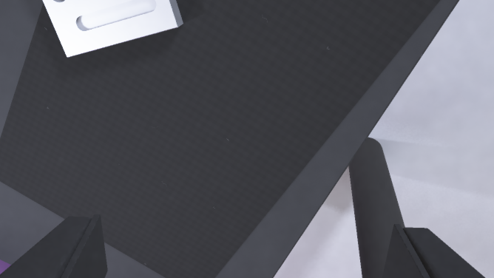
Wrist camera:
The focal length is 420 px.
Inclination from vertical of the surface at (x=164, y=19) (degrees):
90
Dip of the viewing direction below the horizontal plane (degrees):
63
